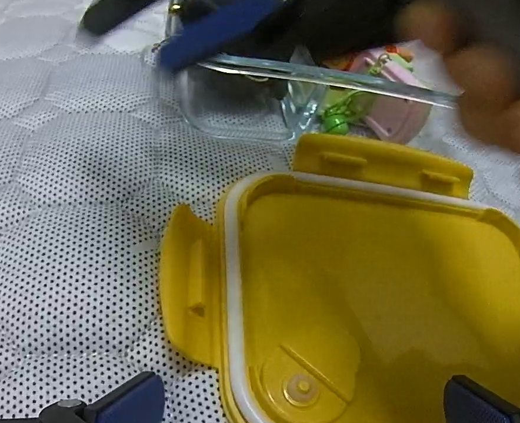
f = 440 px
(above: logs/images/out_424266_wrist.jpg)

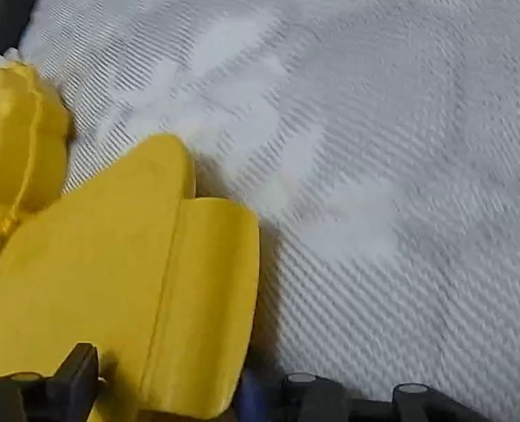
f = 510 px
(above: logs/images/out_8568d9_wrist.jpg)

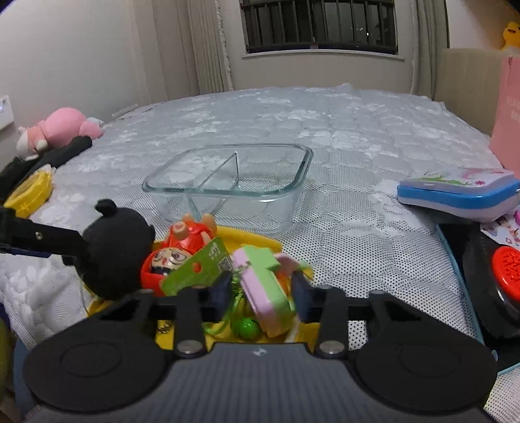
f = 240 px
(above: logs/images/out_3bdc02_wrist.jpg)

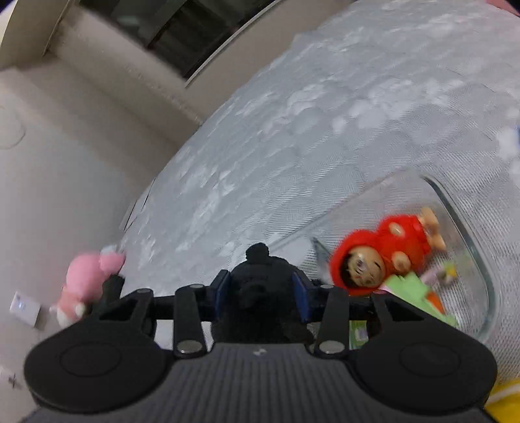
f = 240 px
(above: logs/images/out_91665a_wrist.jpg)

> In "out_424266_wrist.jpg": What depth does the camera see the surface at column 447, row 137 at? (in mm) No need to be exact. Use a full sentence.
The depth of the surface at column 447, row 137 is 306 mm.
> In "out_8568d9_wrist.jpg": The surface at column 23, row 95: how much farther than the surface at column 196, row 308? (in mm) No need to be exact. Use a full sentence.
The surface at column 23, row 95 is farther from the camera than the surface at column 196, row 308 by 181 mm.
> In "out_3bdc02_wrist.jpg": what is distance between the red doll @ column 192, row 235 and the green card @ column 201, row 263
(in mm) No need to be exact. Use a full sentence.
The red doll @ column 192, row 235 and the green card @ column 201, row 263 sit about 33 mm from each other.
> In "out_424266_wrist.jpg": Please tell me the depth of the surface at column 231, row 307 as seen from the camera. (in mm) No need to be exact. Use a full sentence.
Seen from the camera, the surface at column 231, row 307 lies at a depth of 161 mm.
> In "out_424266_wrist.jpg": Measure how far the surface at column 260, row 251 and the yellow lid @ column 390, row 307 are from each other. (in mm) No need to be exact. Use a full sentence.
The surface at column 260, row 251 and the yellow lid @ column 390, row 307 sit about 63 mm from each other.
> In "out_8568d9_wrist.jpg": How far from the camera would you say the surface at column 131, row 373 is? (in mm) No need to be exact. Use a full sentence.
The surface at column 131, row 373 appears at a camera distance of 129 mm.
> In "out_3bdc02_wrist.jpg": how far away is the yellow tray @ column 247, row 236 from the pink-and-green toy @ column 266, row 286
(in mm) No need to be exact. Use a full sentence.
In the real scene, the pink-and-green toy @ column 266, row 286 and the yellow tray @ column 247, row 236 are separated by 91 mm, point to point.
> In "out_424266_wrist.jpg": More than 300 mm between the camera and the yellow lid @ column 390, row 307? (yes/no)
No
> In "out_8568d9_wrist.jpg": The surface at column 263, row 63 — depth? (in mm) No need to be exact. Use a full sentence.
The distance from the camera to the surface at column 263, row 63 comes out to 198 mm.
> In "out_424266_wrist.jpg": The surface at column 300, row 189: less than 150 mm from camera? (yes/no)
No
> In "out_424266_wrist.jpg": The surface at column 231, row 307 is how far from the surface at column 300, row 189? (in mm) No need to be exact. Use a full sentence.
As the crow flies, the surface at column 300, row 189 to the surface at column 231, row 307 is 81 mm.
